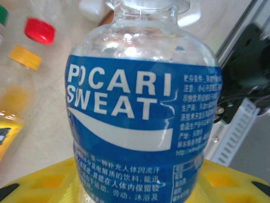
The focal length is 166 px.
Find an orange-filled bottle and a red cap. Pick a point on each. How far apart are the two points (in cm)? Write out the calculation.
Orange-filled bottle: pixel (15, 97), depth ≈ 20.0 cm
Red cap: pixel (39, 31), depth ≈ 18.9 cm
Offset across the image ≈ 8.4 cm
Depth offset = 20.0 − 18.9 = 1.1 cm
Straight-line distance = √(offset across the image² + depth offset²) = √(8.4² + 1.1²) = 8.5 cm
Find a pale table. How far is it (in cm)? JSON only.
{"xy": [55, 106], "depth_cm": 23.1}
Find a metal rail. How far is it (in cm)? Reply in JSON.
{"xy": [236, 127], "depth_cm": 31.1}
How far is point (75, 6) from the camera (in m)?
0.24
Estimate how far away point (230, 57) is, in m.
0.30
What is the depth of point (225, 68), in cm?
29.8
